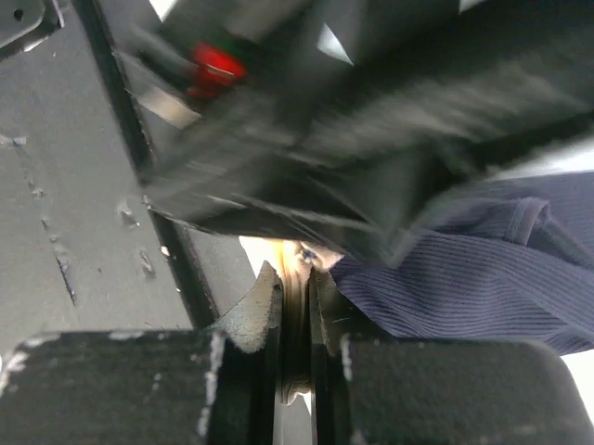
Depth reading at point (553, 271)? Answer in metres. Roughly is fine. 0.16 m
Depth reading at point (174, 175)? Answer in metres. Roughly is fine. 0.08 m
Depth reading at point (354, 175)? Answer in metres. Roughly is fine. 0.08 m
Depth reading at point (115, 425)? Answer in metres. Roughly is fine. 0.03 m
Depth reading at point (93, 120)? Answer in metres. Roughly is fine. 0.20 m
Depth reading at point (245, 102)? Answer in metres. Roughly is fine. 0.06 m
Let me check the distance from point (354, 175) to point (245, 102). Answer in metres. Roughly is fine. 0.03 m
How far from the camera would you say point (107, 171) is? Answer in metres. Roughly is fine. 0.20 m
